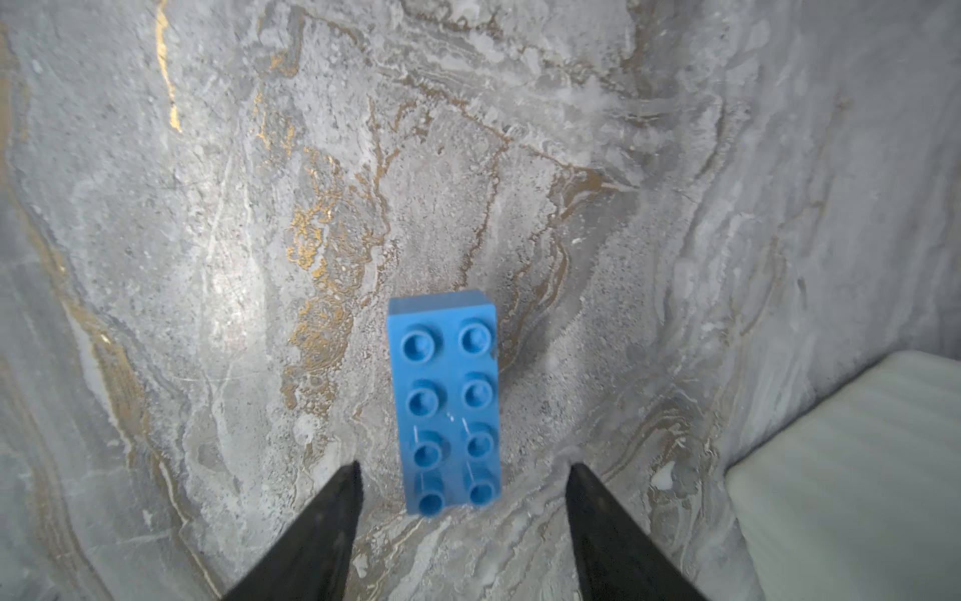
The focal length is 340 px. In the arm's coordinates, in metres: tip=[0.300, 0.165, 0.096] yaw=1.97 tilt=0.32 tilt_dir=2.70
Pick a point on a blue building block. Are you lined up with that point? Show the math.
Blue building block: pixel (447, 401)
Where the gripper would land: (460, 461)
Offset right in the image: about -0.004 m
Offset up in the image: about 0.019 m
Image right, in the arm's axes = (cos(yaw), sin(yaw)) = (cos(1.97), sin(1.97)) = (-0.389, 0.921)
Image up, in the arm's axes = (-sin(yaw), cos(yaw)) = (-0.921, -0.389)
Move = offset right * image right + offset up * image up = -0.004 * (-0.389, 0.921) + 0.019 * (-0.921, -0.389) = (-0.016, -0.011) m
Target = tip + move = (0.300, 0.165) + (-0.016, -0.011) = (0.284, 0.154) m
Distance to move = sqrt((-0.016)^2 + (-0.011)^2) = 0.019 m
Lined up (within 0.02 m)? 0.019 < 0.02, so yes
